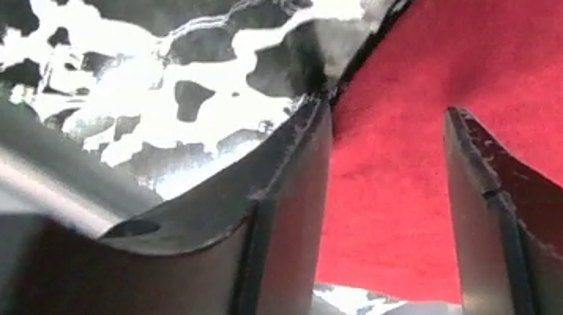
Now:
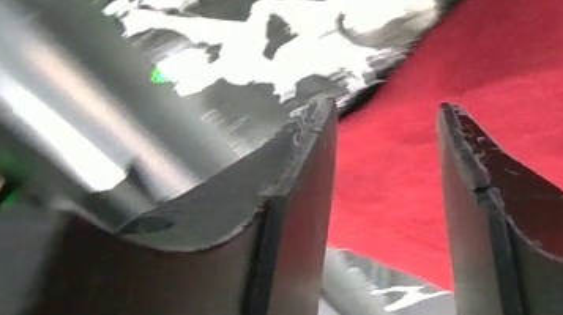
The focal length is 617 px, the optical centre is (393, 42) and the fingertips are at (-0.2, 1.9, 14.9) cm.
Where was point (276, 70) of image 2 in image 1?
[200, 130]
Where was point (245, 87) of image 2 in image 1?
[173, 149]
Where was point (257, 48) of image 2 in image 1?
[173, 113]
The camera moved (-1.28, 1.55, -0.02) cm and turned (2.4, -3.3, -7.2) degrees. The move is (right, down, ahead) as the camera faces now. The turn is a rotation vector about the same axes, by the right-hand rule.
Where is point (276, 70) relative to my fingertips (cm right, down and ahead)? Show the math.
Same point in image 1: (200, 130)
Lens distortion: small
With the camera's turn undone = (200, 130) rotated by (-2.4, 3.3, 7.2) degrees = (226, 132)
Shift in y = 132 - 70 = 62 px
Pixels from centre = 132 - 42 = 90 px
Depth = (focal length × move down - pixels from centre × move ahead) / shift = (617 × 1.55 - 90 × (-0.02)) / 62 = (956.35 - (-1.8)) / 62 = 958.15 / 62 = 15.5 cm
Right of the camera = (x - centre x) × depth / focal length = (276 - 393) × 15.5 / 617 = -2.9 cm
Down from the camera = (y - centre y) × depth / focal length = (70 - 42) × 15.5 / 617 = 0.7 cm
Offset = (right, down, depth) - fingertips = (-2.9, 0.7, 15.5) - (-0.2, 1.9, 14.9) = (-2.7, -1.2, 0.6) cm
Would closing now pinch that exact spot? maybe
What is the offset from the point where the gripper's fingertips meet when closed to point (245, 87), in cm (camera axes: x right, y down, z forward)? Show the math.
Same point in image 1: (173, 149)
Lens distortion: small
With the camera's turn undone = (173, 149) rotated by (-2.4, 3.3, 7.2) degrees = (198, 147)
Shift in y = 147 - 87 = 60 px
Pixels from centre = 147 - 42 = 105 px
Depth = (focal length × move down - pixels from centre × move ahead) / shift = (617 × 1.55 - 105 × (-0.02)) / 60 = (956.35 - (-2.1)) / 60 = 958.45 / 60 = 16.0 cm
Right of the camera = (x - centre x) × depth / focal length = (245 - 393) × 16.0 / 617 = -3.8 cm
Down from the camera = (y - centre y) × depth / focal length = (87 - 42) × 16.0 / 617 = 1.2 cm
Offset = (right, down, depth) - fingertips = (-3.8, 1.2, 16.0) - (-0.2, 1.9, 14.9) = (-3.6, -0.7, 1.1) cm
Would closing now pinch that exact spot? maybe
